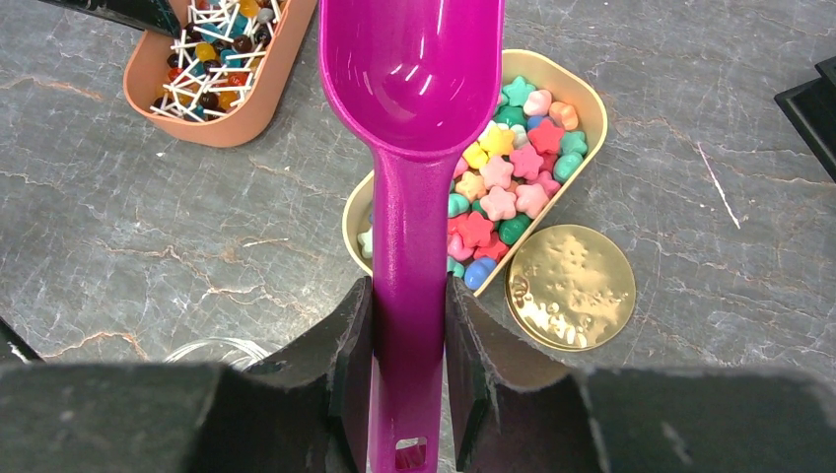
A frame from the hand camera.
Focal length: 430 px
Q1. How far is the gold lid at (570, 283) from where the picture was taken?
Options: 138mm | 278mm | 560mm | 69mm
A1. 278mm

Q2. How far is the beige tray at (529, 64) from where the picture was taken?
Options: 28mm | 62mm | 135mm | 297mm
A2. 297mm

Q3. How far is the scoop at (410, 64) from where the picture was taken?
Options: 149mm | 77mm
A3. 149mm

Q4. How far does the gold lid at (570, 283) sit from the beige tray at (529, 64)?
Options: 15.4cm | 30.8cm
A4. 15.4cm

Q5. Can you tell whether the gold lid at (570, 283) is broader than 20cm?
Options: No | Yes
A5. No

